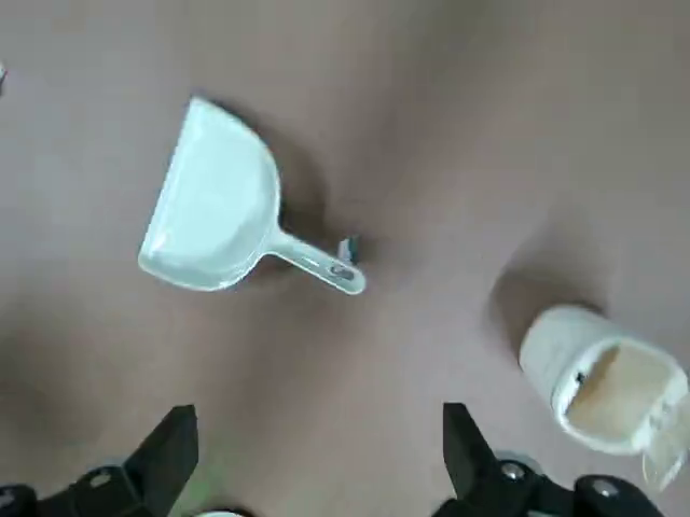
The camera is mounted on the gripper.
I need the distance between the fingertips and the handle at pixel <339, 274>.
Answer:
33.6cm
